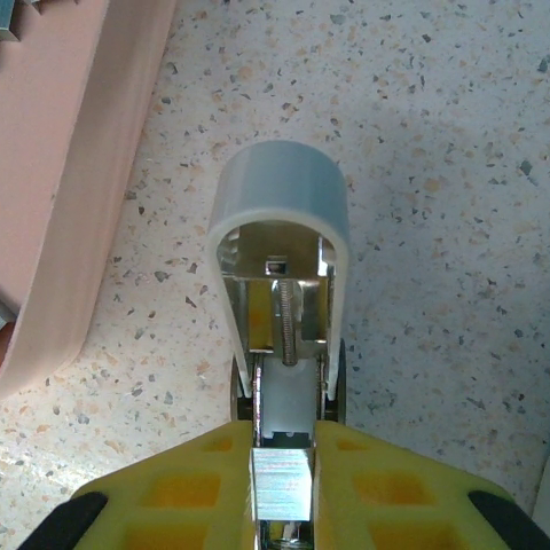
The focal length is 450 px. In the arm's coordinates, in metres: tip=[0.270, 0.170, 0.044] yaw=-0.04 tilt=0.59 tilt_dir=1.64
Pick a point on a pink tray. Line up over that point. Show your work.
Pink tray: pixel (22, 151)
Spot straight below the gripper: (287, 435)
Offset right in the image ≈ -0.083 m
Offset up in the image ≈ 0.081 m
Image right, in the arm's axes = (cos(yaw), sin(yaw)) = (cos(-0.04), sin(-0.04)) = (0.999, -0.040)
Image up, in the arm's axes = (-sin(yaw), cos(yaw)) = (0.040, 0.999)
Move = offset right * image right + offset up * image up = -0.083 * (0.999, -0.040) + 0.081 * (0.040, 0.999) = (-0.080, 0.084) m
Target = tip + move = (0.270, 0.170) + (-0.080, 0.084) = (0.190, 0.254) m
Distance to move = sqrt((-0.080)^2 + 0.084^2) = 0.116 m
Lined up already (within 0.02 m)? 0.116 >= 0.02, so no
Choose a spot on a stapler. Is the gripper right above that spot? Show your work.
Stapler: pixel (284, 478)
Spot straight below the gripper: (287, 435)
Offset right in the image ≈ -0.001 m
Offset up in the image ≈ -0.008 m
Image right, in the arm's axes = (cos(yaw), sin(yaw)) = (cos(-0.04), sin(-0.04)) = (0.999, -0.040)
Image up, in the arm's axes = (-sin(yaw), cos(yaw)) = (0.040, 0.999)
Move = offset right * image right + offset up * image up = -0.001 * (0.999, -0.040) + (-0.008) * (0.040, 0.999) = (-0.001, -0.008) m
Target = tip + move = (0.270, 0.170) + (-0.001, -0.008) = (0.269, 0.162) m
Distance to move = sqrt((-0.001)^2 + (-0.008)^2) = 0.008 m
Lined up (within 0.02 m)? 0.008 < 0.02, so yes
